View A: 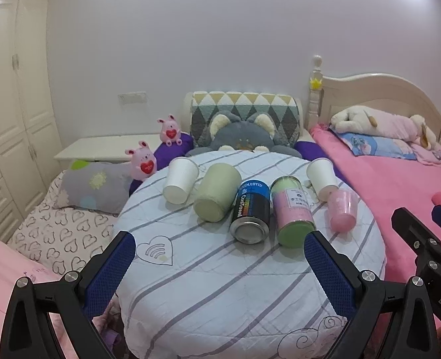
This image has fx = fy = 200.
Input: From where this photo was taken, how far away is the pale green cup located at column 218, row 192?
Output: 35.8 centimeters
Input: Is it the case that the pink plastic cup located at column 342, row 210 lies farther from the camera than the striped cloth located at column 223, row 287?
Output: Yes
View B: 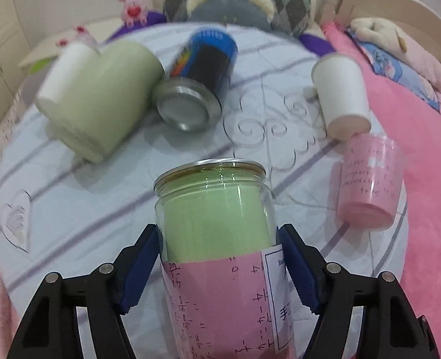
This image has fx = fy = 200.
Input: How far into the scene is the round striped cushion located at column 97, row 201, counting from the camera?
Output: 15.0 centimeters
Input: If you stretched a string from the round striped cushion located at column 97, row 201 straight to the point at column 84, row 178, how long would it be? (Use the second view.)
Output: 2.8 centimeters
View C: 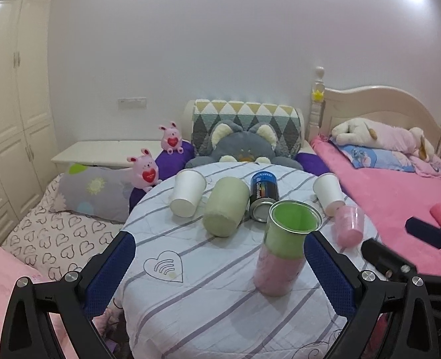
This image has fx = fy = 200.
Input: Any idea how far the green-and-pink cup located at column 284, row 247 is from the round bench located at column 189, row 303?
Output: 15.1 centimeters
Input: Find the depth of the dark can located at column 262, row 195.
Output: 38.5 centimeters
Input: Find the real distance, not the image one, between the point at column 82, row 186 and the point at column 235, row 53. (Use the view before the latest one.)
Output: 20.9 centimeters
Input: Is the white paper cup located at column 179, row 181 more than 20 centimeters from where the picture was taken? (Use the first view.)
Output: Yes
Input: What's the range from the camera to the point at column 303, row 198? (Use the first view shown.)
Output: 33.5 centimeters
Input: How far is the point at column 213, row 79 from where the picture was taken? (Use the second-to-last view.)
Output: 15.6 centimeters
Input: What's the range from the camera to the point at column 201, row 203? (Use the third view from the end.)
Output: 35.2 centimeters
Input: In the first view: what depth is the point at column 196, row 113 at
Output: 115.6 centimeters
